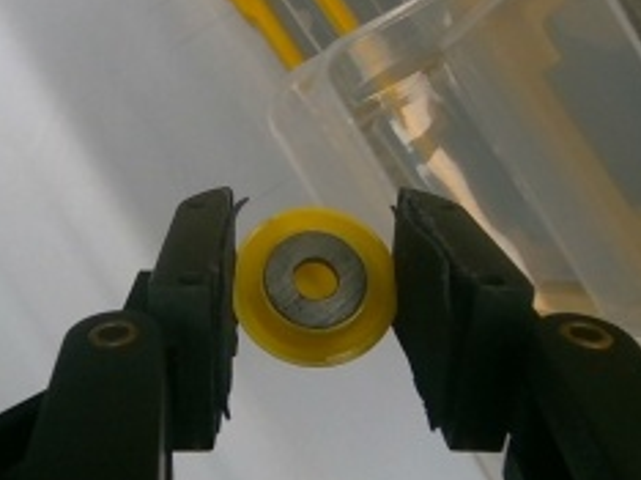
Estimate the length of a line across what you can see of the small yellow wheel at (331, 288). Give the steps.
Real size ≈ 2.4 cm
Endpoints: (236, 288), (393, 288)
Apparent size = 393 - 236 = 157 px
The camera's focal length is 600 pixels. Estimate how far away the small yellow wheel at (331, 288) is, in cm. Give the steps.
Distance = focal length * real size / apparent size = 600 * 2.4 / 157 = 9.2 cm
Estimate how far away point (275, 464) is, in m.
0.40
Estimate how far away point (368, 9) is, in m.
0.28
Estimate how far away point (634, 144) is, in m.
0.15
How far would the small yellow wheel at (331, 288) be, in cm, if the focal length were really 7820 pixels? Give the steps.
Distance = focal length * real size / apparent size = 7820 * 2.4 / 157 = 119.5 cm
